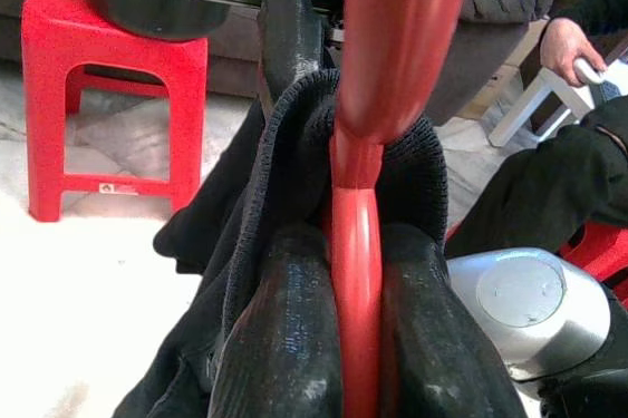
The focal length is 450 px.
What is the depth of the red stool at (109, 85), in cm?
69.6
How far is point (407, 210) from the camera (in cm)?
9.6
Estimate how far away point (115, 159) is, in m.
1.020
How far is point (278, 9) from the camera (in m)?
0.138
